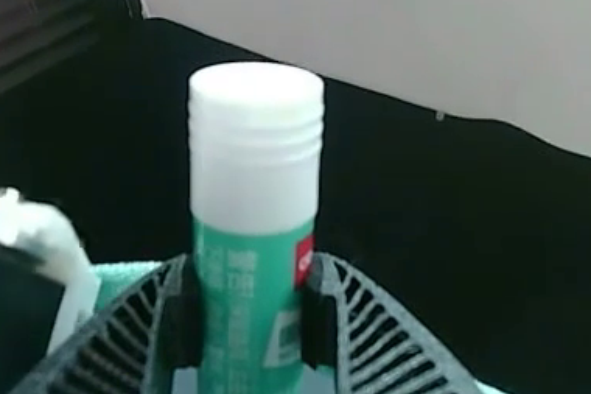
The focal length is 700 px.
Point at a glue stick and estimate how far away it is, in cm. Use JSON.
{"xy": [255, 111], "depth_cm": 10.9}
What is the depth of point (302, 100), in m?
0.111
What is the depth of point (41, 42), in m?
0.655
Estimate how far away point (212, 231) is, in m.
0.120
